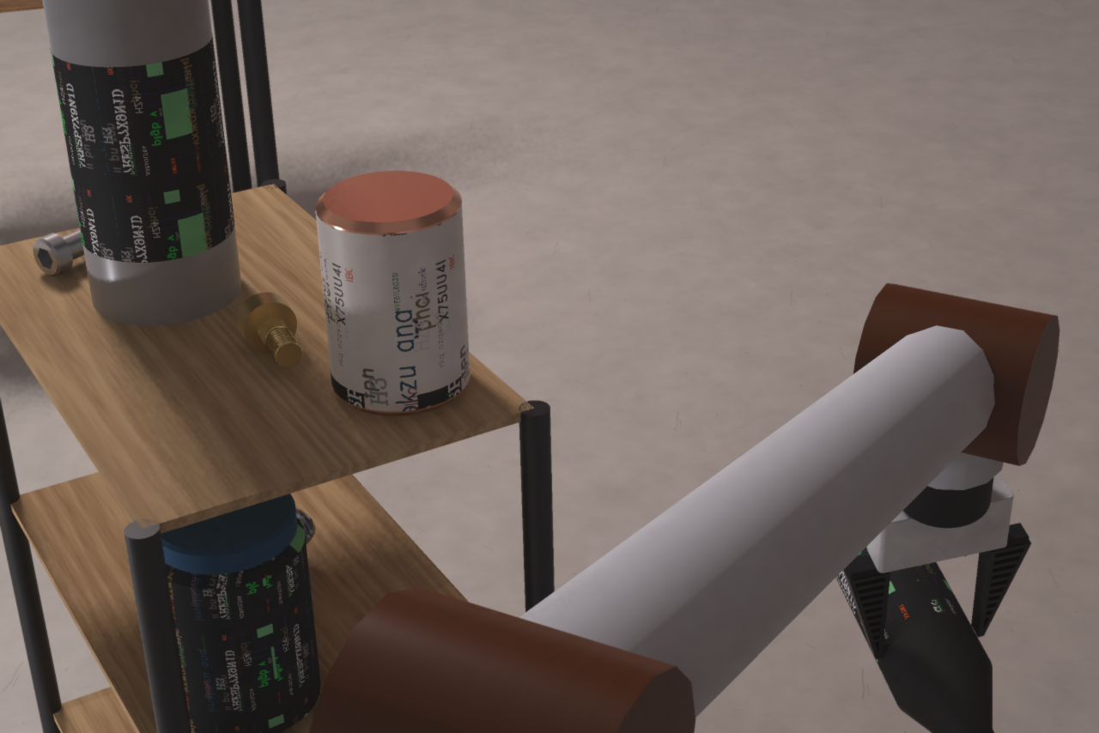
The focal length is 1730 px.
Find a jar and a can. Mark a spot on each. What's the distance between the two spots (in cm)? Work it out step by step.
Jar: at (245, 619), depth ≈ 90.5 cm
Can: at (394, 291), depth ≈ 86.0 cm
Difference in the image plane ≈ 18.9 cm
Depth difference = 90.5 − 86.0 = 4.5 cm
Straight-line distance = √(difference in the image plane² + depth difference²) = √(18.9² + 4.5²) = 19.4 cm
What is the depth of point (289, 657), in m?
0.934
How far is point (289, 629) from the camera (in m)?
0.927
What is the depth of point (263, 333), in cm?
94.4
